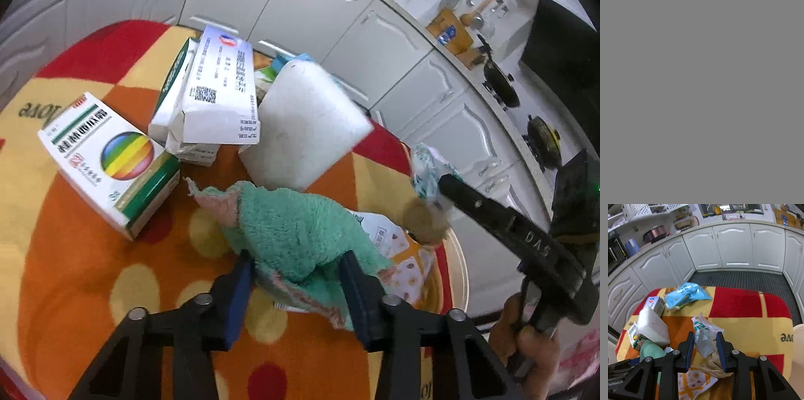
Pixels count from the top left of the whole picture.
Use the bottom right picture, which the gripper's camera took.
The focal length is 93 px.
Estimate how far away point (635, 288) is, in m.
0.602
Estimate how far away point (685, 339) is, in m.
0.200
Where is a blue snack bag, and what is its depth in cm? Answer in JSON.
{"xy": [687, 294], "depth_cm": 22.1}
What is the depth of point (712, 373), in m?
0.109
